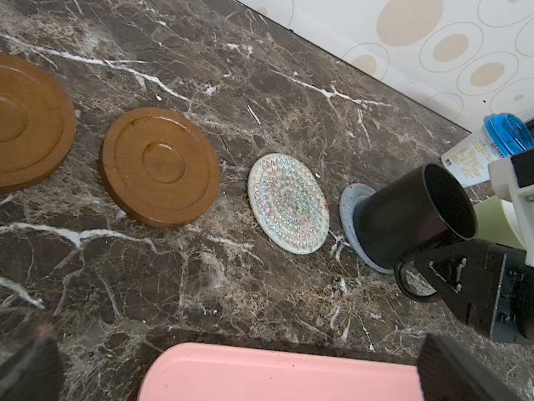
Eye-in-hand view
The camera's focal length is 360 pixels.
Query: For someone being photographed and looking back at this camera, is the black ceramic mug on their right or left?
Result: left
Query: Nudging the black ceramic mug so it sits further from the image's vertical centre line means moving it which way, right or left?
Result: right
